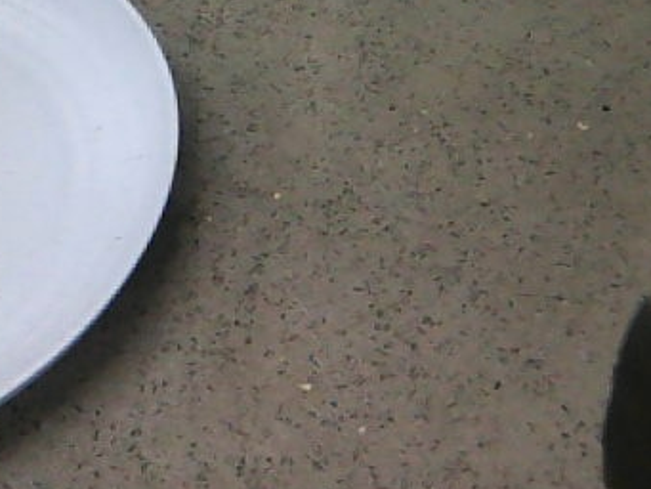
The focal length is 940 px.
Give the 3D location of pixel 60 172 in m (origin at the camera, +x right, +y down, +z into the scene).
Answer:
(-0.090, -0.024, 0.314)

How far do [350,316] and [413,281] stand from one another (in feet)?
0.083

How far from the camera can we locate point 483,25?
38.4 cm

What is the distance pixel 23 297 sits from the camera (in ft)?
0.931

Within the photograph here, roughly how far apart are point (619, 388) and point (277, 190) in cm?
21.9

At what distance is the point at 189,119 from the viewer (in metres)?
0.339

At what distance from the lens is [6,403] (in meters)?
0.271

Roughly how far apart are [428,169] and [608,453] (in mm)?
223

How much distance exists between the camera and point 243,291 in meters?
0.300

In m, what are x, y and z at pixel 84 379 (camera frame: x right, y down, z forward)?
(-0.071, 0.040, 0.278)

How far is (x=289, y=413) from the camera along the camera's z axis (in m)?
0.279

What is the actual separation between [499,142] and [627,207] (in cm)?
4.9

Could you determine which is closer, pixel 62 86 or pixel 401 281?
pixel 401 281

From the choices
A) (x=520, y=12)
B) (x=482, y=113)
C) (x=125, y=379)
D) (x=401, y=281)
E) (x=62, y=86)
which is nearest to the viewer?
(x=125, y=379)

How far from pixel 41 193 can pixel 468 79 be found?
0.551ft

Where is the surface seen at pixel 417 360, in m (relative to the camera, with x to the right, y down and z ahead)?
(0.028, 0.035, 0.294)

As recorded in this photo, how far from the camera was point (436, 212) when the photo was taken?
0.327 m

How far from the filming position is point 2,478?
259 millimetres

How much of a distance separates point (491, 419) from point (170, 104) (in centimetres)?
13.8

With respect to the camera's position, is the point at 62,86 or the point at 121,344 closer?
the point at 121,344

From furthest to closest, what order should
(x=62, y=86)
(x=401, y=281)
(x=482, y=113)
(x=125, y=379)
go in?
(x=482, y=113) → (x=62, y=86) → (x=401, y=281) → (x=125, y=379)

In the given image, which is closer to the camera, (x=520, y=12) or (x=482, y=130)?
(x=482, y=130)

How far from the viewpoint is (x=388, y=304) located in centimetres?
30.4
